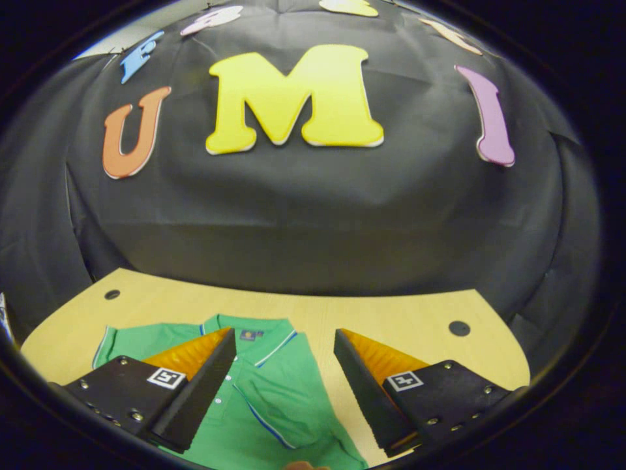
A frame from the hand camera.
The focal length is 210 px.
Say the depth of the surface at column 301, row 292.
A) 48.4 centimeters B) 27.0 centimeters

A

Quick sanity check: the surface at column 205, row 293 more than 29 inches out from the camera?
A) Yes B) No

B

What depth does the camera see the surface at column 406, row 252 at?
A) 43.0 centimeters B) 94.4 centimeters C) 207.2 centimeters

A

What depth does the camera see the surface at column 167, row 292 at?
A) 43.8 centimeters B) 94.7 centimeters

A

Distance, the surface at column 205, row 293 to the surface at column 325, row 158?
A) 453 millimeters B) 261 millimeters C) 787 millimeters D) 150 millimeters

A

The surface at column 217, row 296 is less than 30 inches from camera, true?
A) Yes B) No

A

